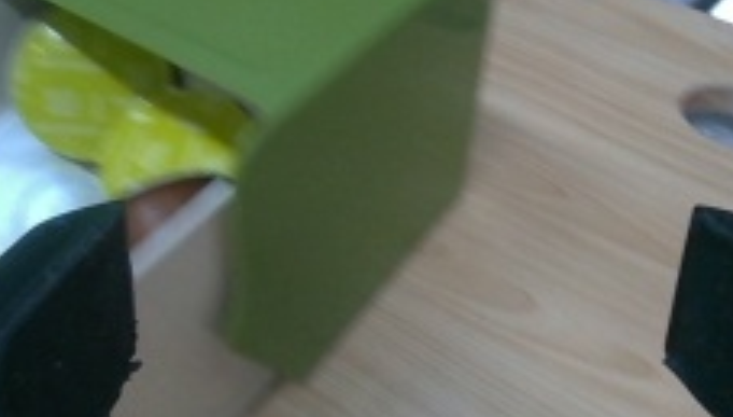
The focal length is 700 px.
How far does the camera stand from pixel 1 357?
6.1 centimetres

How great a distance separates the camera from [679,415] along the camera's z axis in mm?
254

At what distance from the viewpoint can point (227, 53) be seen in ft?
0.60

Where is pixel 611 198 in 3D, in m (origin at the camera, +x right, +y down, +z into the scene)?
(0.112, -0.004, 0.327)

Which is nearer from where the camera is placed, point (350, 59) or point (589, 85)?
point (350, 59)

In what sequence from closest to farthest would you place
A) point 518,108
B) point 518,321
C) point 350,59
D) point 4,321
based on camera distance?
1. point 4,321
2. point 350,59
3. point 518,321
4. point 518,108

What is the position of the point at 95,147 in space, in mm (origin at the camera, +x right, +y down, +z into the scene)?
(-95, -22, 242)

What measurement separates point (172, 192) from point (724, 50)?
34.7 cm

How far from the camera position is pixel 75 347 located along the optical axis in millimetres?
75

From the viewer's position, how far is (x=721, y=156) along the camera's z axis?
34.7 centimetres

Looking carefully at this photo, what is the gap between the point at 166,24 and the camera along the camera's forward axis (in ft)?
0.63

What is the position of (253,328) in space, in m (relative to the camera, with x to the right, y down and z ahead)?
(-0.033, 0.035, 0.202)

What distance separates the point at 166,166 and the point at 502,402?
0.475 feet

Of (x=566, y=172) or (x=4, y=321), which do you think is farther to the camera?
(x=566, y=172)

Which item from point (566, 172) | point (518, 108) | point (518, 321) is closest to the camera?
point (518, 321)

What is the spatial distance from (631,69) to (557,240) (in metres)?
0.14

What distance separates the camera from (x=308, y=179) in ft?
0.62

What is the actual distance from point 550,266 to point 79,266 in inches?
9.79

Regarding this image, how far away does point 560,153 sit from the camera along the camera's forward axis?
13.71 inches

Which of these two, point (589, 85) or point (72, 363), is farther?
point (589, 85)

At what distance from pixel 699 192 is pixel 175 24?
25.2cm

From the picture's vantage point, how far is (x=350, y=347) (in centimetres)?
27.1
